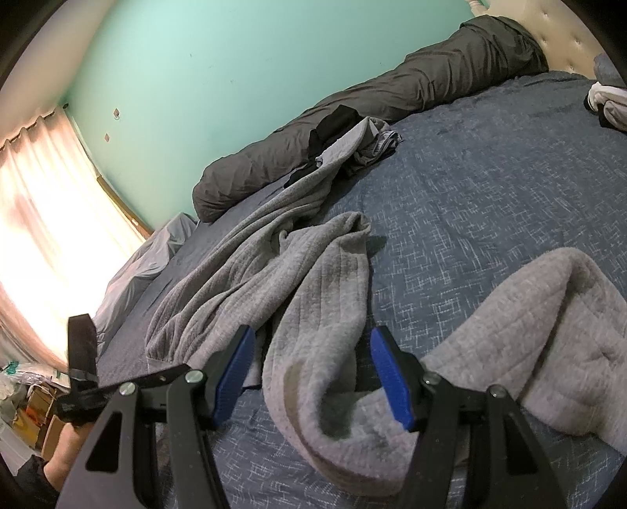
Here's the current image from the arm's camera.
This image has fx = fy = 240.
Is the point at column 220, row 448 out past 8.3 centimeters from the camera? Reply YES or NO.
YES
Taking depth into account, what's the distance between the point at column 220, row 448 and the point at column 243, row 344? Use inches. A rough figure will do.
approximately 7 inches
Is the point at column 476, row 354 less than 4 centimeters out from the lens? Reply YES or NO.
NO
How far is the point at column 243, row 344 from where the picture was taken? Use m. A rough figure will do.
approximately 0.10 meters
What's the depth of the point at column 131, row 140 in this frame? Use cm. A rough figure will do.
approximately 121 centimeters
